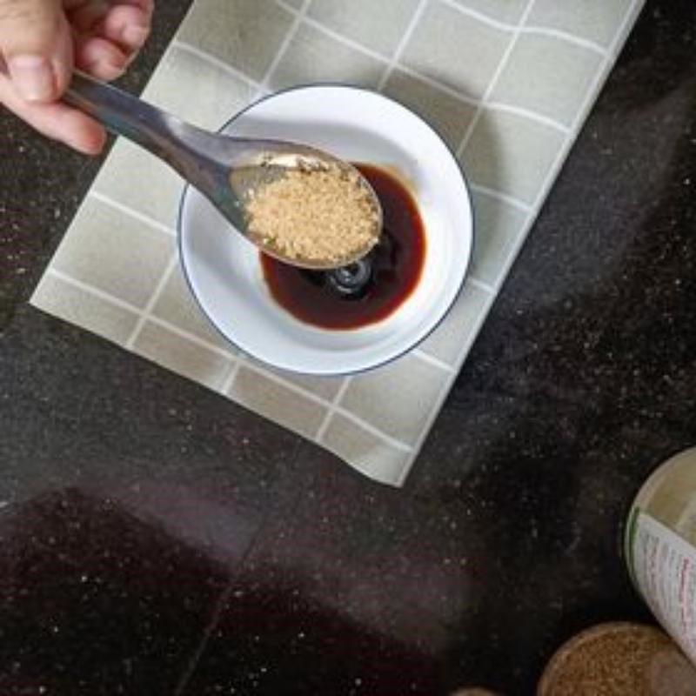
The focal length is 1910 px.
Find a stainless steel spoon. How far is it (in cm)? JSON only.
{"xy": [212, 157], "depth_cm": 76.4}
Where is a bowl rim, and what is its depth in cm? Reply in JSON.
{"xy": [388, 358], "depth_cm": 77.7}
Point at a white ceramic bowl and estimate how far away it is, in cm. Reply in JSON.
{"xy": [349, 140], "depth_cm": 81.0}
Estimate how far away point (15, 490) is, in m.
0.833
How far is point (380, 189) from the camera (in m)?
0.810
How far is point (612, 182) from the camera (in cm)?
82.5
